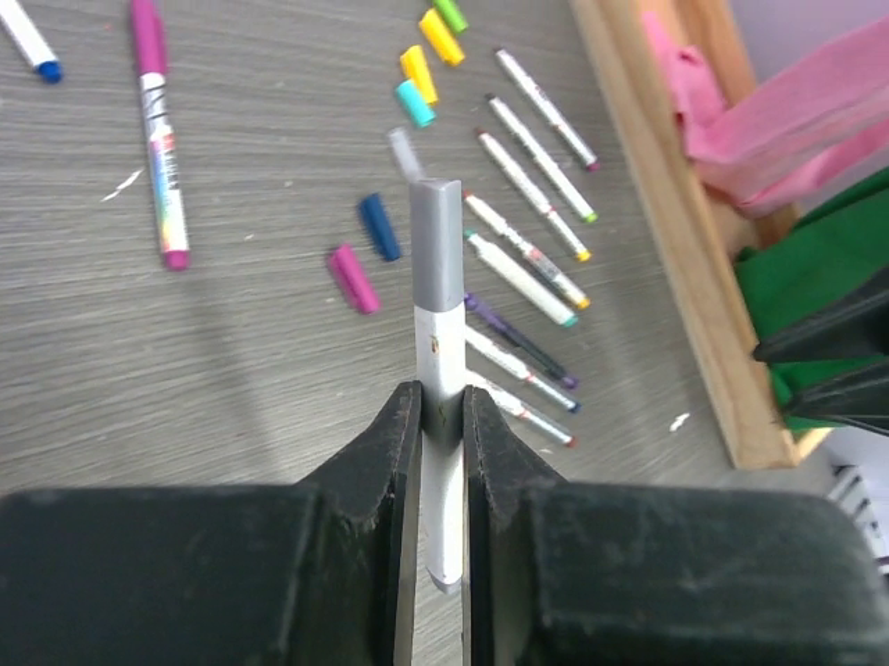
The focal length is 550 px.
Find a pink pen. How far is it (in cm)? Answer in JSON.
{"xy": [146, 21], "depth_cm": 27.0}
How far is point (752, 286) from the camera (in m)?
0.530
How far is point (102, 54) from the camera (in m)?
0.263
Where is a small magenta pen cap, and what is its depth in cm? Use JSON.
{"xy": [343, 264], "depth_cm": 30.6}
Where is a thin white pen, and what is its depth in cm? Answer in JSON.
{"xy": [517, 128], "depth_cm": 42.6}
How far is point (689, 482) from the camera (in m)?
0.469
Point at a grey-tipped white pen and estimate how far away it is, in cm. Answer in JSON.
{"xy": [436, 201], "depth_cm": 12.0}
